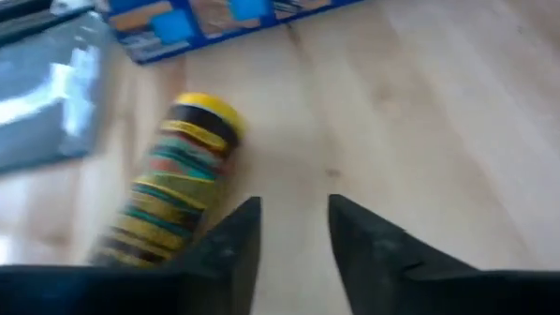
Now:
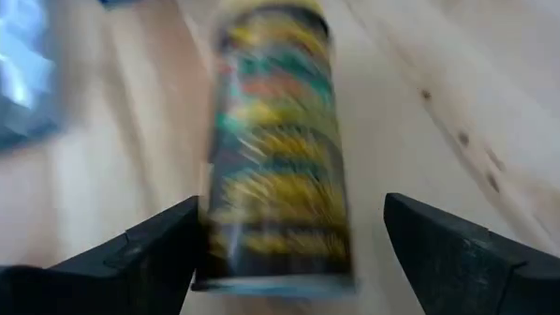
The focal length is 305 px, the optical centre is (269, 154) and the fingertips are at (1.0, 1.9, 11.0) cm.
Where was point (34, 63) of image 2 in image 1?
[84, 105]
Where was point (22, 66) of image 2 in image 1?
[76, 106]
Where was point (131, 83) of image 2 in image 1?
[139, 124]
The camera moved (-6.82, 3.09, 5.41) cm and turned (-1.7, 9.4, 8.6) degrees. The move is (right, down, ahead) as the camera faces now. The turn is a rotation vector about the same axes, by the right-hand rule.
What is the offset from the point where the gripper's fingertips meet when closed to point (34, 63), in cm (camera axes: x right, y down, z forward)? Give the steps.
Same point in image 1: (84, 105)
Lens distortion: small
Corrected for the turn = (84, 105) rotated by (1.7, -9.4, -8.6) degrees = (-1, 125)
Shift in y = 125 - 63 = 62 px
Pixels from centre = 125 - 154 = -29 px
Depth = (focal length × move down - pixels from centre × move ahead) / shift = (305 × 3.09 - (-29) × 5.41) / 62 = (942.45 - (-156.89)) / 62 = 1099.34 / 62 = 17.7 cm
Right of the camera ≈ -13.9 cm
Down from the camera ≈ -5.4 cm
From the fingertips = (right, down, depth) - fingertips = (-13.9, -5.4, 17.7) - (1.0, 1.9, 11.0) = (-14.9, -7.3, 6.7) cm
Between the fingers? no
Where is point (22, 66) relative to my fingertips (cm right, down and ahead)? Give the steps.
Same point in image 1: (76, 106)
Lens distortion: small
Corrected for the turn = (76, 106) rotated by (1.7, -9.4, -8.6) degrees = (-11, 127)
Shift in y = 127 - 66 = 61 px
Pixels from centre = 127 - 154 = -27 px
Depth = (focal length × move down - pixels from centre × move ahead) / shift = (305 × 3.09 - (-27) × 5.41) / 61 = (942.45 - (-146.07)) / 61 = 1088.52 / 61 = 17.8 cm
Right of the camera ≈ -14.6 cm
Down from the camera ≈ -5.3 cm
From the fingertips = (right, down, depth) - fingertips = (-14.6, -5.3, 17.8) - (1.0, 1.9, 11.0) = (-15.6, -7.2, 6.8) cm
Between the fingers? no
